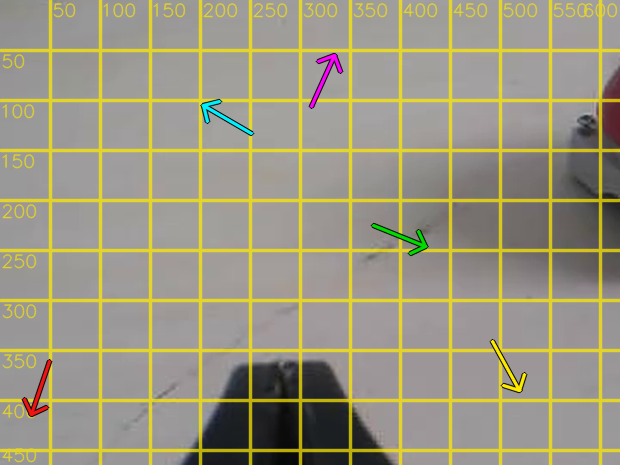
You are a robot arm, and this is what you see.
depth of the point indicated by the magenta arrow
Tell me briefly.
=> About 51.7 cm.
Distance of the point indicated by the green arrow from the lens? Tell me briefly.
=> Maybe 37.4 cm.
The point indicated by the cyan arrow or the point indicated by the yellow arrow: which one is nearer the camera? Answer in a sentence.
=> It looks like the point indicated by the yellow arrow is nearer.
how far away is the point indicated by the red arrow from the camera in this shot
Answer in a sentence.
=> The point indicated by the red arrow sits about 33.2 cm away.
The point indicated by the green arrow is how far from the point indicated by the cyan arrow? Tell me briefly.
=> Close to 18.3 cm.
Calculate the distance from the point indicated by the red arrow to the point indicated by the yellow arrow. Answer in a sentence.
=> That's roughly 18.6 cm.
